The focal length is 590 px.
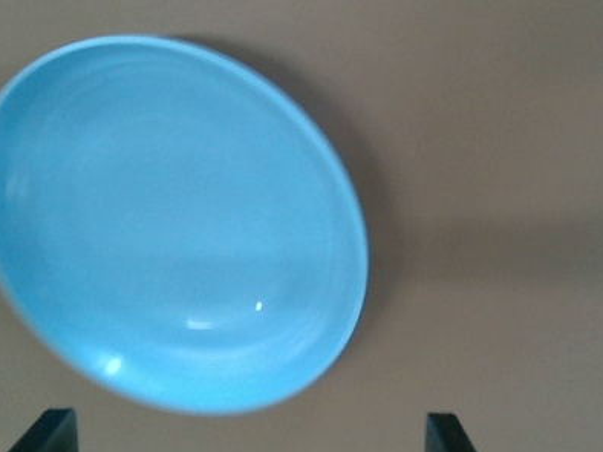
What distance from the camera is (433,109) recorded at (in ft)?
0.828

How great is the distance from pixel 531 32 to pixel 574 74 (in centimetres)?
2.4

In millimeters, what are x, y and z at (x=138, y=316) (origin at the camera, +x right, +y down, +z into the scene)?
(-91, 50, 332)

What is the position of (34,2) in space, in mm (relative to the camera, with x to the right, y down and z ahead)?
(-123, -103, 268)

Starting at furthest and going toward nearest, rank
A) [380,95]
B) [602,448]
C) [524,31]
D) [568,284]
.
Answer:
[602,448]
[568,284]
[380,95]
[524,31]

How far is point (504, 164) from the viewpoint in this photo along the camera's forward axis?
0.842ft

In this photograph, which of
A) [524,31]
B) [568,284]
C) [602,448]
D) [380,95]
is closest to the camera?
[524,31]

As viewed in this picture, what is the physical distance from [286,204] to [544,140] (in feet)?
0.380

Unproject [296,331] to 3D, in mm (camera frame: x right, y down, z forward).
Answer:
(-3, 54, 309)

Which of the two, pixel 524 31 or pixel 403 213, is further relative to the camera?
pixel 403 213

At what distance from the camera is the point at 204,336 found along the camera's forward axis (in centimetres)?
32.8

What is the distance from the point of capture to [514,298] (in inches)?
11.20

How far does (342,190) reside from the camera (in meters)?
0.253

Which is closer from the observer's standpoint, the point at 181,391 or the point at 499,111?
the point at 499,111

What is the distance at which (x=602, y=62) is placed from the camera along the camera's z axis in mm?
230

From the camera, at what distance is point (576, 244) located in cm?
26.6

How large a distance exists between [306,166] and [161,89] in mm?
74

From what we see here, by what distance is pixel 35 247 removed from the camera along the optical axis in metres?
0.318

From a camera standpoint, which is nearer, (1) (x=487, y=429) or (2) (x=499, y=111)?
(2) (x=499, y=111)

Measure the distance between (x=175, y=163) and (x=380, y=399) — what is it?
6.68 inches

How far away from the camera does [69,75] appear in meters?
0.265

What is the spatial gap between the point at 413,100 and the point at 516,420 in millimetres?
182

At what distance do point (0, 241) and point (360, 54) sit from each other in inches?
8.26
